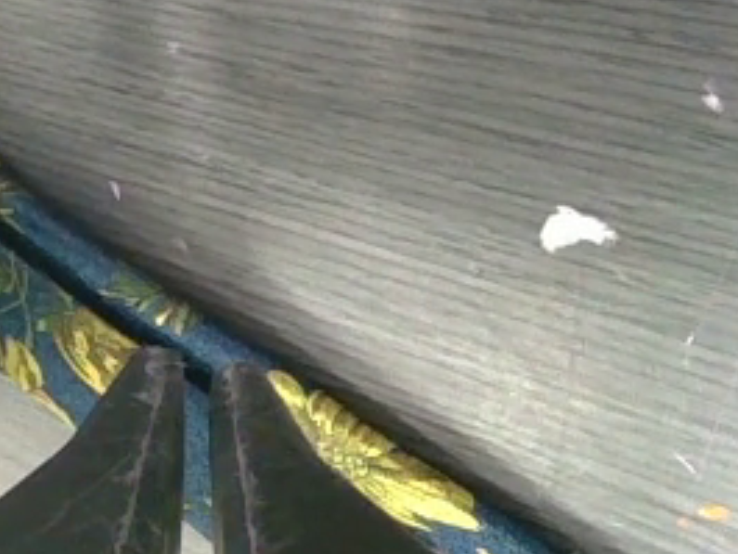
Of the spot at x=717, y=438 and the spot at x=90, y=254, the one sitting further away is the spot at x=90, y=254.
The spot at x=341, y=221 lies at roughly 17.6 centimeters from the camera.
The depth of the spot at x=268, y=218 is 18.4 centimeters.
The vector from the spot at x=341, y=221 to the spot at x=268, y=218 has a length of 1.4 centimeters.
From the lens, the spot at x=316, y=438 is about 19.7 centimeters away.
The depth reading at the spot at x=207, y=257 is 19.8 centimeters.
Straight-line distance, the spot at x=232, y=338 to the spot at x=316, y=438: 2.2 centimeters.
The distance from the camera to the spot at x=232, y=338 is 20.1 centimeters.
